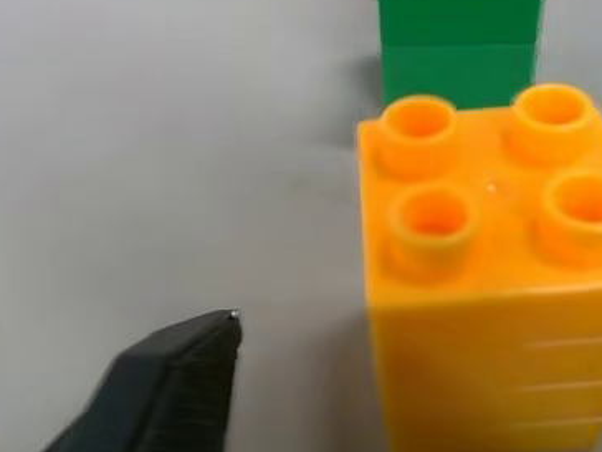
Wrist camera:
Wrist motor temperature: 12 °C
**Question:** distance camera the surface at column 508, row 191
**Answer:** Somewhere near 7.6 cm.

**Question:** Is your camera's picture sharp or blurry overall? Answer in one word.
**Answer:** Blurry

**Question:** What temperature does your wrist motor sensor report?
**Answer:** 12 °C

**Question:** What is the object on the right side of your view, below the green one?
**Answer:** An orange toy building block

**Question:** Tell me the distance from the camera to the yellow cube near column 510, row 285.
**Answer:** It's 6.5 cm away.

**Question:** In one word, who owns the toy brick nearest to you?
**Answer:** Unknown

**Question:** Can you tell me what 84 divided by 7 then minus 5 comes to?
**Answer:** It comes to 7

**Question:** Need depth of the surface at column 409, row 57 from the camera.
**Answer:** The depth is 12.8 cm.

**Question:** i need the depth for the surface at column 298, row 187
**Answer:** It's 13.4 cm away.

